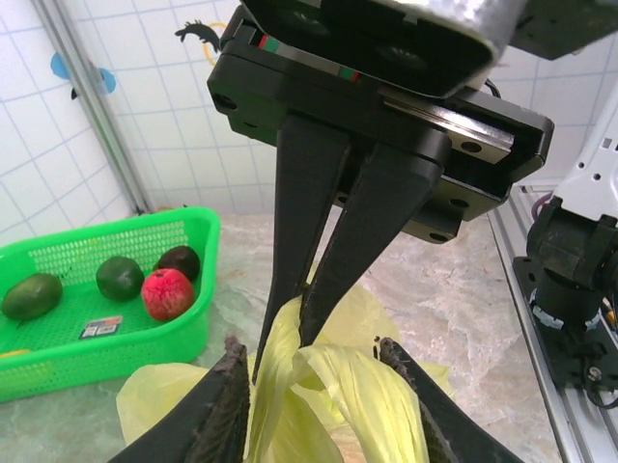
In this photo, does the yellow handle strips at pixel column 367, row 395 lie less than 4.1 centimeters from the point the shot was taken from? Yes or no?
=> No.
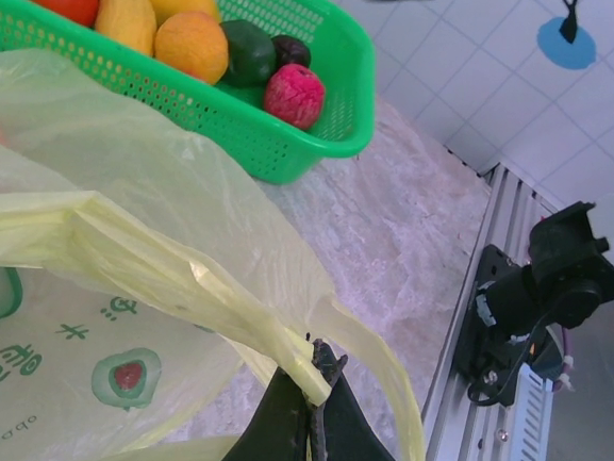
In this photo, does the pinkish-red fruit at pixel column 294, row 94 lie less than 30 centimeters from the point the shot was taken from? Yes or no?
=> No.
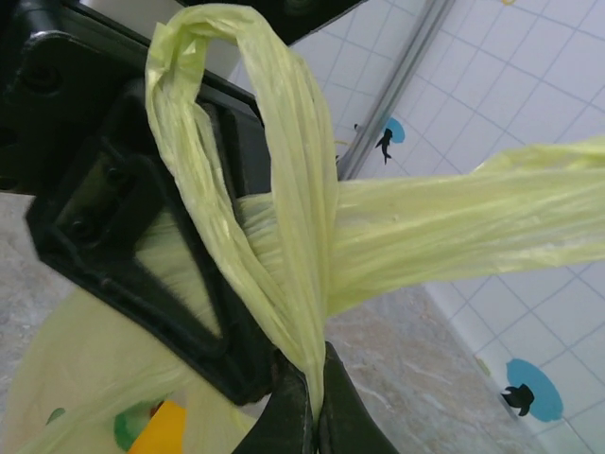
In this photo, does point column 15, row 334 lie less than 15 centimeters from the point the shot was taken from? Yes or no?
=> No.
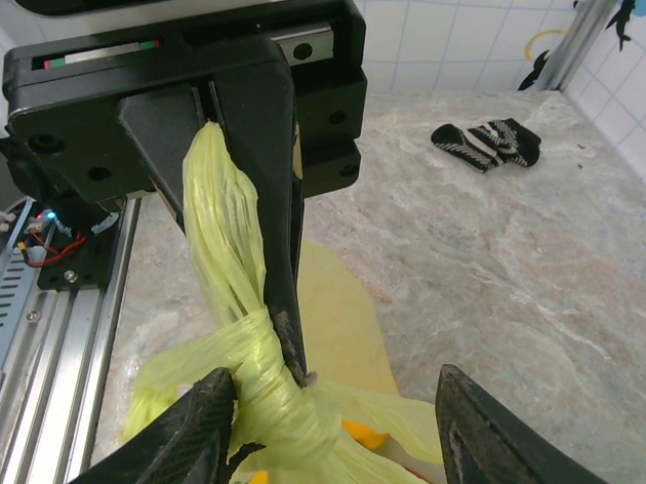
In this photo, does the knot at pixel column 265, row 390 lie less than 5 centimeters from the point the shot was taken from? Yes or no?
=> No.
